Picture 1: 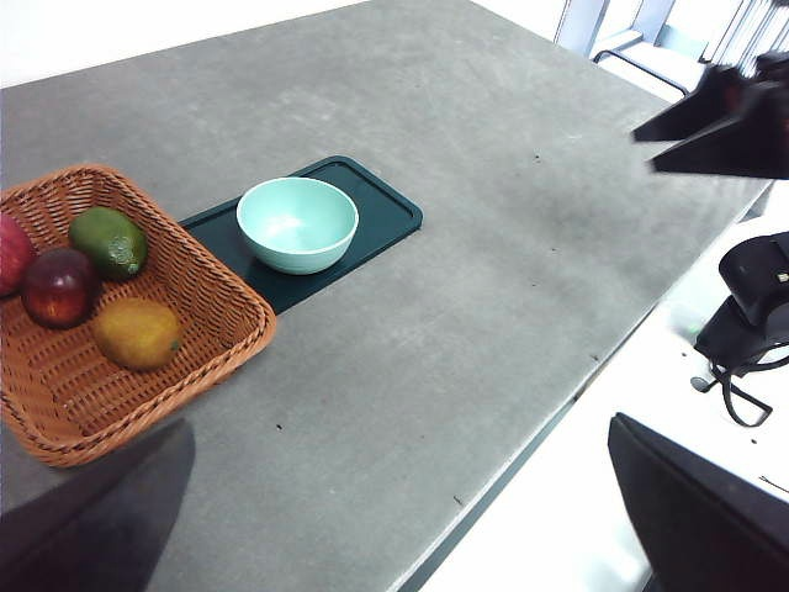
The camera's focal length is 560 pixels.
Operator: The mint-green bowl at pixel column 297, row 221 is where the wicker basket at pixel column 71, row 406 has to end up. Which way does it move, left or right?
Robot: right
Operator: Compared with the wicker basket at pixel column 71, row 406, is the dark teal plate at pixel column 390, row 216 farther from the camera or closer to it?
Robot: farther
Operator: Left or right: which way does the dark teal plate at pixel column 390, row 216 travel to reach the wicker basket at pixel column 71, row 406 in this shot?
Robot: left
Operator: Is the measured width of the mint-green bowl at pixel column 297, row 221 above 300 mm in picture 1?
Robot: No.
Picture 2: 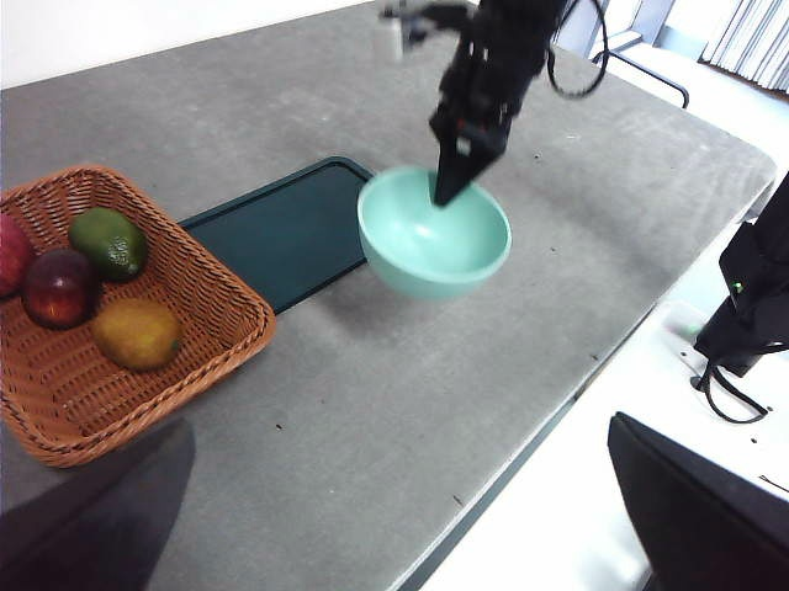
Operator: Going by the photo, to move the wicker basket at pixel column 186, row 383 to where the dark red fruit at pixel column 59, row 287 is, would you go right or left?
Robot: left
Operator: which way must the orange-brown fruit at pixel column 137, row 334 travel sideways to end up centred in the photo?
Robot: right
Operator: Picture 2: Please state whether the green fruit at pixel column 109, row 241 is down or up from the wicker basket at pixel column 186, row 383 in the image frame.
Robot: up
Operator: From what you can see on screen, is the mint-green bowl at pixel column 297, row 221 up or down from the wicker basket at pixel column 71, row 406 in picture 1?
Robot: up
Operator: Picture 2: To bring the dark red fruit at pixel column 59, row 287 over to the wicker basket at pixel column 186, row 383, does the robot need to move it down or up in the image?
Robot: down
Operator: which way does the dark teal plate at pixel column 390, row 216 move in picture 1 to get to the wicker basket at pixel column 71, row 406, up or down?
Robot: down
